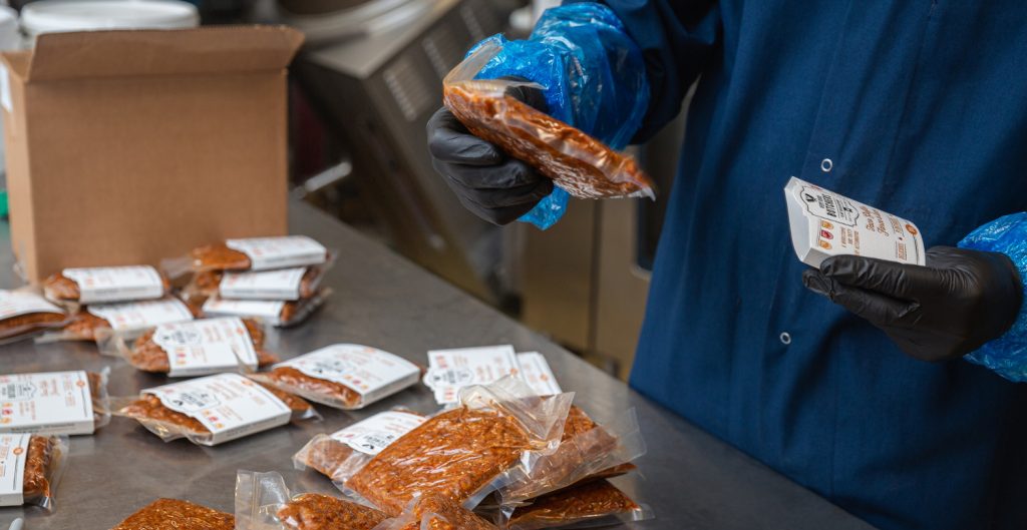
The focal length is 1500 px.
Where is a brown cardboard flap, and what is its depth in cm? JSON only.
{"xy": [161, 52], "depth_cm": 151.9}
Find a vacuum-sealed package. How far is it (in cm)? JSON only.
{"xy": [464, 447], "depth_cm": 119.5}
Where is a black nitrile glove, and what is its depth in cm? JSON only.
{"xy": [485, 167], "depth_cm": 123.8}
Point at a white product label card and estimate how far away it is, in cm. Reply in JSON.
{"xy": [225, 405], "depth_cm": 132.1}
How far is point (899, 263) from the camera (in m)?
1.140
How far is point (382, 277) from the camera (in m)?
1.722
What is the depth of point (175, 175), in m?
1.603
